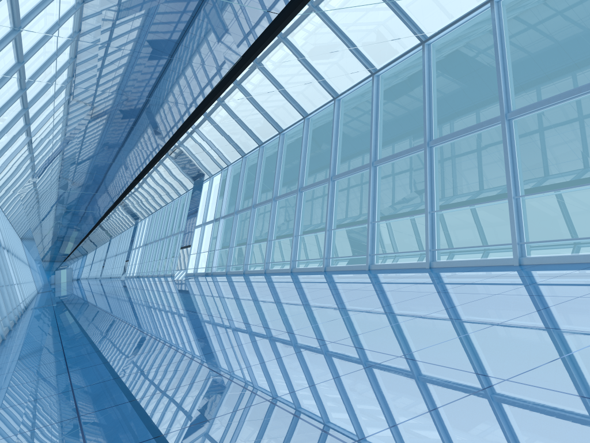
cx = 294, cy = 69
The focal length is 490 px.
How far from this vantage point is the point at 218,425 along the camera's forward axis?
2.69 metres

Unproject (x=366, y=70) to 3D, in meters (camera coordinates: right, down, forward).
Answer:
(1.70, 0.02, 11.56)

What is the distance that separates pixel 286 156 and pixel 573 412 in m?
37.7

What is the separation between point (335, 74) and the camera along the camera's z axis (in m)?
10.8

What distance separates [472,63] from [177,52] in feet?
167

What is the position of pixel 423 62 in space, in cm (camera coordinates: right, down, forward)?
(279, -16, 1063)

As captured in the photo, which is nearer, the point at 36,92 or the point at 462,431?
the point at 462,431

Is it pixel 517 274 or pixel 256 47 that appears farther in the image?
pixel 256 47

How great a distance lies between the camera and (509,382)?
2.59 m

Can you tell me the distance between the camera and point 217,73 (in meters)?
7.93

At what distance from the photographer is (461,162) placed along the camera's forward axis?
4786 cm

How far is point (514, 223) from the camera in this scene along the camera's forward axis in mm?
7355

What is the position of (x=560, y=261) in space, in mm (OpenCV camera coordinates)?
(3583, 2588, 6574)

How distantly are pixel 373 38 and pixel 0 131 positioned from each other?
8.73 meters

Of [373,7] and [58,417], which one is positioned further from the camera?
[373,7]

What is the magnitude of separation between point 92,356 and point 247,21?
4322 millimetres

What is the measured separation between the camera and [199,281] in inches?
665

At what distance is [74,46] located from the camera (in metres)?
7.10

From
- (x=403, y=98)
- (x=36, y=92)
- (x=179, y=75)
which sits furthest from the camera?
(x=403, y=98)

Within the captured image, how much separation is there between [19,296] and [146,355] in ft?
51.6

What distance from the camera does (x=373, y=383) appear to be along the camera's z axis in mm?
2962

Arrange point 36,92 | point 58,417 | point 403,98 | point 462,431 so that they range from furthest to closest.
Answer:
point 403,98, point 36,92, point 58,417, point 462,431

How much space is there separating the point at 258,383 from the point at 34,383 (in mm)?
2685
